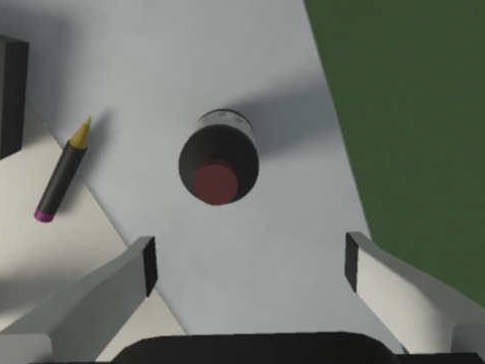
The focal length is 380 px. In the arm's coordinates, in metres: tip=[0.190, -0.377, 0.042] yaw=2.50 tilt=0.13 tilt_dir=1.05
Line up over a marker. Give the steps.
Marker: at (63, 174)
Where the gripper would land: (246, 163)
Offset right in the picture ≈ -0.177 m
Offset up in the picture ≈ -0.032 m
Picture right, in the arm's axes = (cos(yaw), sin(yaw)) = (cos(2.50), sin(2.50)) = (-0.801, 0.598)
Picture up, in the arm's axes = (-sin(yaw), cos(yaw)) = (-0.598, -0.801)
Move = offset right × picture right + offset up × picture up = -0.177 × (-0.801, 0.598) + (-0.032) × (-0.598, -0.801) = (0.161, -0.080) m
Target = tip + move = (0.190, -0.377) + (0.161, -0.080) = (0.351, -0.457) m
Length of the move = √(0.161² + (-0.080)²) = 0.180 m
Already lined up (within 0.02 m)? 0.180 ≥ 0.02, so no
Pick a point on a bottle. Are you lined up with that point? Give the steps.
Bottle: at (219, 158)
Where the gripper would land: (246, 163)
Offset right in the picture ≈ -0.018 m
Offset up in the picture ≈ 0.008 m
Picture right, in the arm's axes = (cos(yaw), sin(yaw)) = (cos(2.50), sin(2.50)) = (-0.801, 0.598)
Picture up, in the arm's axes = (-sin(yaw), cos(yaw)) = (-0.598, -0.801)
Move = offset right × picture right + offset up × picture up = -0.018 × (-0.801, 0.598) + 0.008 × (-0.598, -0.801) = (0.010, -0.017) m
Target = tip + move = (0.190, -0.377) + (0.010, -0.017) = (0.200, -0.394) m
Length of the move = √(0.010² + (-0.017)²) = 0.01972 m
Lined up (within 0.02 m)? 0.01972 < 0.02, so yes
